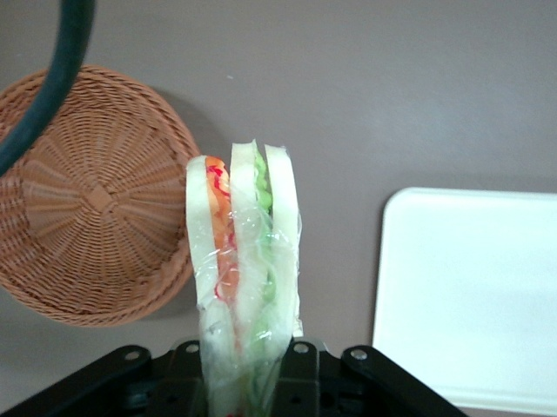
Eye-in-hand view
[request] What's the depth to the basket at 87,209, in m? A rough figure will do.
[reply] 0.41 m.
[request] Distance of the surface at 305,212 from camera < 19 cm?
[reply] No.
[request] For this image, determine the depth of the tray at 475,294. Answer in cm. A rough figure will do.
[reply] I'd say 40 cm.
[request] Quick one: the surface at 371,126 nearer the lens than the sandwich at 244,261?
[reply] No.
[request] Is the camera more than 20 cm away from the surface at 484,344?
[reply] Yes.
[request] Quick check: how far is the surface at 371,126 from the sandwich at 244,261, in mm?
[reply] The distance is about 310 mm.
